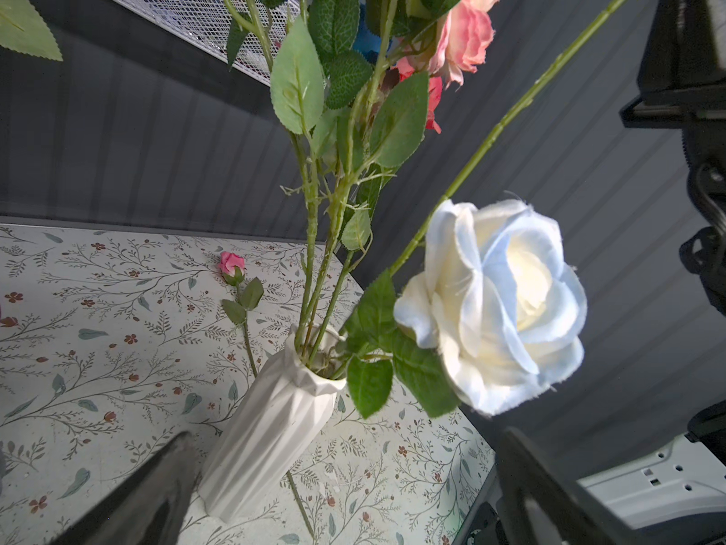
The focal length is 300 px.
Between the spot at (488,393) and the spot at (94,158), which is at greater depth?

The spot at (94,158).

Which one's nearer, the spot at (601,289) or the spot at (85,302)?

The spot at (85,302), it seems.

The spot at (585,176) is how far from the camera? Roughly is fine.

Depth: 652 millimeters.

depth from camera for the spot at (211,109)
Roughly is fine.

Around 560 millimeters.

What is the depth value of the spot at (593,354)? Roughly is fine.

Its depth is about 650 millimeters.

